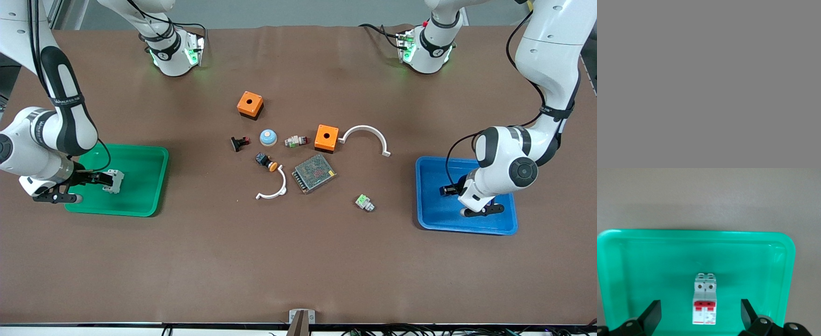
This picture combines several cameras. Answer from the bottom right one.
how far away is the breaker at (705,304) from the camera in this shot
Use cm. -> 20.2
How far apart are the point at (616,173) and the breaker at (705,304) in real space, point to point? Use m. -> 0.254
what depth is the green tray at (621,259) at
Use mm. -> 250
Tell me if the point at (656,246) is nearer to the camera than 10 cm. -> No.
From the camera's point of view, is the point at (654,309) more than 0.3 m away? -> No.
